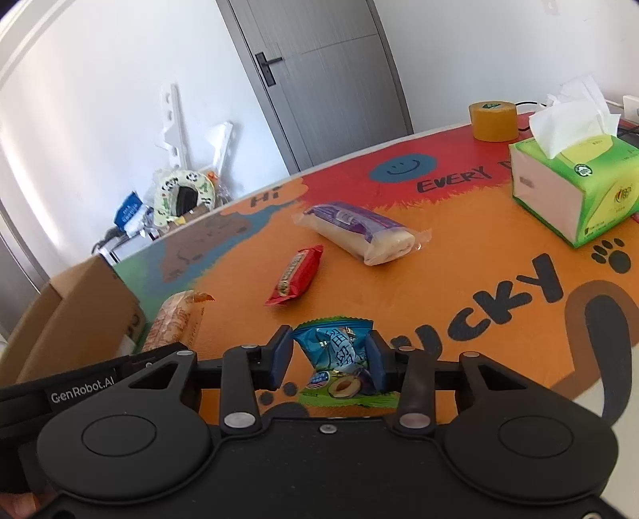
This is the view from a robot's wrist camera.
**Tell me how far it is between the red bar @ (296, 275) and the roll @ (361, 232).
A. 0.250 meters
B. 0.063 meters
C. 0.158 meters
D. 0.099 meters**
B. 0.063 meters

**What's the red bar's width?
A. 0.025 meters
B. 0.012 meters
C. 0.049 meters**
A. 0.025 meters

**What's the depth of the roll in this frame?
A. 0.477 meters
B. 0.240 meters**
B. 0.240 meters

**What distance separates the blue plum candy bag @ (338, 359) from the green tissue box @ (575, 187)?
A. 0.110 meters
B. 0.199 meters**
B. 0.199 meters

